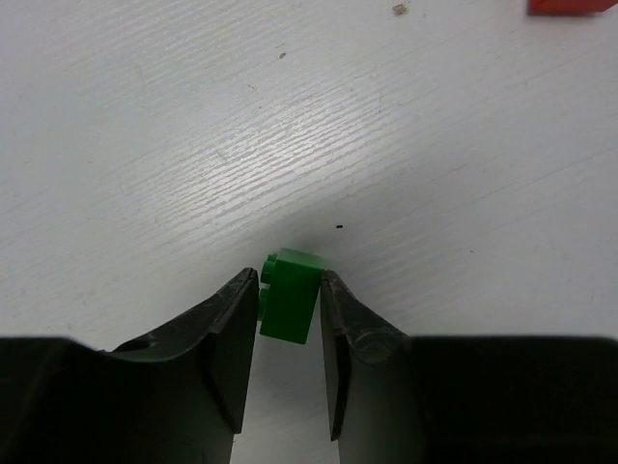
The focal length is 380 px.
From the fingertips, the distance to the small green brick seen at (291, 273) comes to 0.4 centimeters.
